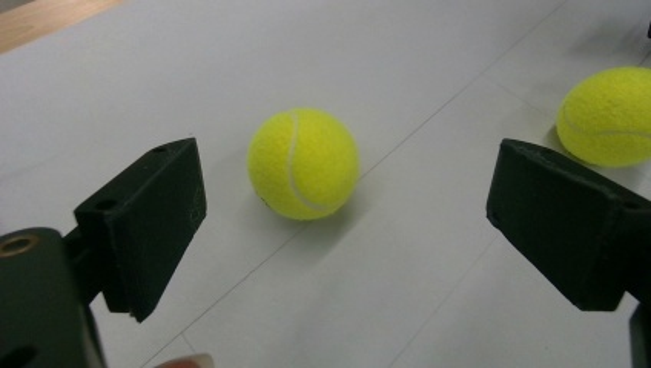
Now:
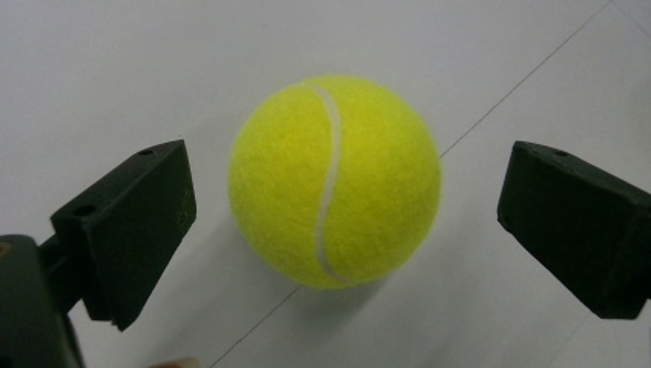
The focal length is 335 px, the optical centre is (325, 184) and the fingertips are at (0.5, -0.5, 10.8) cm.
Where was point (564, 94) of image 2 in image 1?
[458, 125]
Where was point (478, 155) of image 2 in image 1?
[402, 163]
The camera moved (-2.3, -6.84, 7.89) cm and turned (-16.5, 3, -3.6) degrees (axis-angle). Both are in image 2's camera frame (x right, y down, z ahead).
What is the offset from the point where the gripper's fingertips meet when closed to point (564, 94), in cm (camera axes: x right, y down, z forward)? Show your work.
Same point in image 1: (458, 125)
Lens distortion: small
With the camera's turn undone = (458, 125) rotated by (16.5, -3, 3.6) degrees = (456, 29)
Disparity in x = 456 − 564 = -108 px
Pixels from centre = 456 − 325 = 131 px
Depth = (focal length × move right − pixels from centre × move ahead) ÷ disparity = (335 × (-2.3) − 131 × 7.89) ÷ (-108) = (-770.5 − 1033.59) ÷ (-108) = -1804.09 ÷ (-108) = 16.7 cm
Right of the camera ≈ 12.1 cm
Down from the camera ≈ -4.6 cm
Offset = (right, down, depth) − fingertips = (12.1, -4.6, 16.7) − (0.5, -0.5, 10.8) = (11.6, -4.1, 5.9) cm
Between the fingers? no
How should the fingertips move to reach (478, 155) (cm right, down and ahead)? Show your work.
Same point in image 1: (402, 163)
Lens distortion: small
With the camera's turn undone = (402, 163) rotated by (16.5, -3, 3.6) degrees = (392, 67)
Disparity in y = 67 − 155 = -88 px
Pixels from centre = 67 − 184 = -117 px
Depth = (focal length × move down − pixels from centre × move ahead) ÷ disparity = (335 × (-6.84) − (-117) × 7.89) ÷ (-88) = (-2291.4 − (-923.13)) ÷ (-88) = -1368.27 ÷ (-88) = 15.5 cm
Right of the camera = (x − centre x) × depth ÷ focal length = (478 − 325) × 15.5 ÷ 335 = 7.1 cm
Down from the camera = (y − centre y) × depth ÷ focal length = (155 − 184) × 15.5 ÷ 335 = -1.3 cm
Offset = (right, down, depth) − fingertips = (7.1, -1.3, 15.5) − (0.5, -0.5, 10.8) = (6.6, -0.8, 4.7) cm
Between the fingers? no
